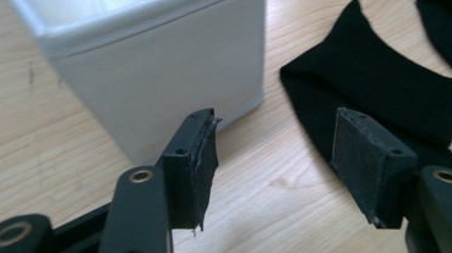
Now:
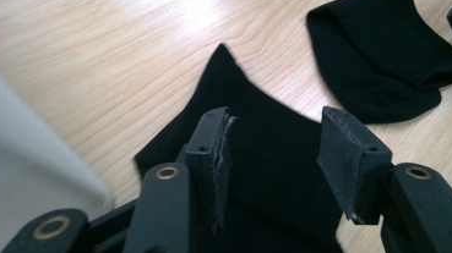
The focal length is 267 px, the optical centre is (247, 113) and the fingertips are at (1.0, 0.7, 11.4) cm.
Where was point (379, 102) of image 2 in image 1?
out of view
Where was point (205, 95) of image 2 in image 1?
[338, 35]
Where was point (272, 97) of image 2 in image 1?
[392, 48]
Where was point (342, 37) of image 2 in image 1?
[450, 16]
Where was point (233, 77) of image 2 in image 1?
[361, 28]
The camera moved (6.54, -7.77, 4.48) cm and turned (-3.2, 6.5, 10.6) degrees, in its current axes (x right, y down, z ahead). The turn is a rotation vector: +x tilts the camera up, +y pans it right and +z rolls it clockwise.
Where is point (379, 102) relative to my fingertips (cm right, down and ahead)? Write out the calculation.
Same point in image 1: out of view, so can't triangulate
Depth ≈ 18.8 cm
Right of the camera = (x − centre x) × depth / focal length = (379 − 247) × 18.8 / 267 = 9.3 cm
Down from the camera = (y − centre y) × depth / focal length = (102 − 113) × 18.8 / 267 = -0.8 cm
Offset = (right, down, depth) − fingertips = (9.3, -0.8, 18.8) − (1.0, 0.7, 11.4) = (8.3, -1.5, 7.4) cm
Is that point where the fingertips would close? no
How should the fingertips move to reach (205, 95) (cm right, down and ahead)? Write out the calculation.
Same point in image 1: (338, 35)
Lens distortion: small
With the camera's turn undone = (338, 35) rotated by (3.2, -6.5, -10.6) degrees = (290, 8)
Parallax in y = 8 − 95 = -87 px
Pixels from centre = 8 − 113 = -105 px
Depth = (focal length × move down − pixels from centre × move ahead) / parallax = (267 × (-7.77) − (-105) × 4.48) / (-87) = (-2074.59 − (-470.4)) / (-87) = -1604.19 / (-87) = 18.4 cm
Right of the camera = (x − centre x) × depth / focal length = (205 − 247) × 18.4 / 267 = -2.9 cm
Down from the camera = (y − centre y) × depth / focal length = (95 − 113) × 18.4 / 267 = -1.2 cm
Offset = (right, down, depth) − fingertips = (-2.9, -1.2, 18.4) − (1.0, 0.7, 11.4) = (-3.9, -1.9, 7.0) cm
Is that point where the fingertips would close? no
